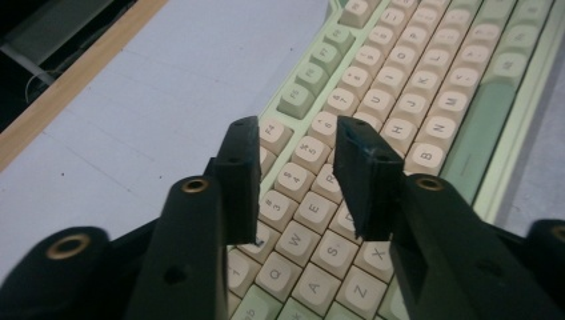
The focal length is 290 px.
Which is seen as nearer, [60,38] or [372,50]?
[372,50]

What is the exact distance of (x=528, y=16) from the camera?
175 mm

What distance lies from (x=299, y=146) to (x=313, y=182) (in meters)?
0.02

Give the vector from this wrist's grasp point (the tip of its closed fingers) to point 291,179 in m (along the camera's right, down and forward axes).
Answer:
(0.000, 0.015, 0.050)

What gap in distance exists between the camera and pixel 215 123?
0.24 metres

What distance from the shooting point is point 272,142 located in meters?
0.17

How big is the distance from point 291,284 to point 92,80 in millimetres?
314

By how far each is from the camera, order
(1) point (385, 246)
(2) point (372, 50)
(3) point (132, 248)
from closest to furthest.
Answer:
(3) point (132, 248) → (1) point (385, 246) → (2) point (372, 50)

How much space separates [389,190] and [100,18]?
69.88 inches

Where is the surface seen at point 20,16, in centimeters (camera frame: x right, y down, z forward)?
(-107.3, -58.9, 118.0)

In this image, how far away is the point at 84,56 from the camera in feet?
1.27

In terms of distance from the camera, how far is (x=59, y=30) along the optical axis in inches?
51.08

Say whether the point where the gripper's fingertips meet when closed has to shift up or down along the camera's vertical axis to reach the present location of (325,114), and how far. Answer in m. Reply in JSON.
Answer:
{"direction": "up", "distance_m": 0.023}

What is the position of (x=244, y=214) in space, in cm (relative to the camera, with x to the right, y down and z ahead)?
(-1.1, 1.5, 8.2)

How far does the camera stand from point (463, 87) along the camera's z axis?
0.16 metres

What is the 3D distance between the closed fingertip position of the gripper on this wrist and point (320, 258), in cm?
6.1

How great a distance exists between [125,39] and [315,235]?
36.4 cm

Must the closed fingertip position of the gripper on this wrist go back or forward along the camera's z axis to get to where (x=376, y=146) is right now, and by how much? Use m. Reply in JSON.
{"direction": "back", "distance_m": 0.020}

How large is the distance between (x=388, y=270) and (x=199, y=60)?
0.820 ft

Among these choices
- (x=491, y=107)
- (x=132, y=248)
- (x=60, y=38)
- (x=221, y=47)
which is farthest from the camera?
(x=60, y=38)

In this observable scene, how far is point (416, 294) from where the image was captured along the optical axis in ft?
0.23

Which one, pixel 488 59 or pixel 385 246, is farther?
pixel 488 59

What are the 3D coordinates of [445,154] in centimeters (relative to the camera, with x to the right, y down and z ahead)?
(8.6, -0.3, 15.1)

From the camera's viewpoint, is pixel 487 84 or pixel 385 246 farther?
pixel 487 84

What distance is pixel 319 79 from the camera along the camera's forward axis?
0.18 metres

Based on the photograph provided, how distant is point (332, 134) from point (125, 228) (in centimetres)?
16.5

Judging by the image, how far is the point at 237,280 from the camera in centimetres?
14.0
